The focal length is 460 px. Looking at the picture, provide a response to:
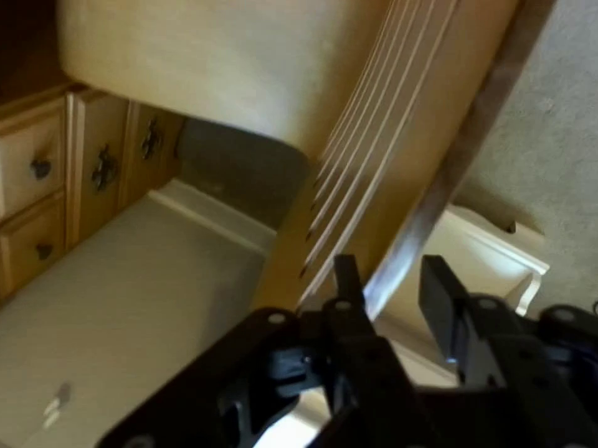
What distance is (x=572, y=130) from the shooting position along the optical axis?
84.5 cm

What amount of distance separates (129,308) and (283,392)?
2.905 feet

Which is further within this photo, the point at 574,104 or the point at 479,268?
the point at 479,268

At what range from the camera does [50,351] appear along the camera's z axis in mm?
810

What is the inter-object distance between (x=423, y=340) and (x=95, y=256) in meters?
0.77

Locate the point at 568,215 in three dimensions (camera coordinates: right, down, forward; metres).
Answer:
(0.557, -0.017, 0.933)

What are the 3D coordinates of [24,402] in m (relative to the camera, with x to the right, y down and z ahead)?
(-0.439, 0.286, 0.740)

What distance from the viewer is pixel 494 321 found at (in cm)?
11.8

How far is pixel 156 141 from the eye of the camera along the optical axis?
41.33 inches

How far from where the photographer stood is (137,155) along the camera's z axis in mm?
1006

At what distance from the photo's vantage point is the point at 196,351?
3.027 ft

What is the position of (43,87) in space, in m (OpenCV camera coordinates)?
(-0.378, -0.203, 0.689)

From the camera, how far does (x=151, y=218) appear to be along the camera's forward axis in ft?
3.69

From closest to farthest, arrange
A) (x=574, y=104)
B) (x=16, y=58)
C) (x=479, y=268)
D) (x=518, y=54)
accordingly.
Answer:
(x=518, y=54) → (x=16, y=58) → (x=574, y=104) → (x=479, y=268)

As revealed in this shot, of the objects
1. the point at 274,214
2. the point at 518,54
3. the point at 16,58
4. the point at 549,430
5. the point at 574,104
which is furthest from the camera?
the point at 274,214

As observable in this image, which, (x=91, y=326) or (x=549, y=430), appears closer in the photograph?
(x=549, y=430)

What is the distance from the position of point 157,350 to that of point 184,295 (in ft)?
0.48

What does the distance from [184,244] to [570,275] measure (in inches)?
35.07

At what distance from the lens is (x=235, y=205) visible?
49.30 inches

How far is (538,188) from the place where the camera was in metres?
0.92

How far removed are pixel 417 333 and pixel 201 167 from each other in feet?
2.28

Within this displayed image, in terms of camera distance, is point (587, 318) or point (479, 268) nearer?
point (587, 318)

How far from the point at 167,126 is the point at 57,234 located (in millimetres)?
350
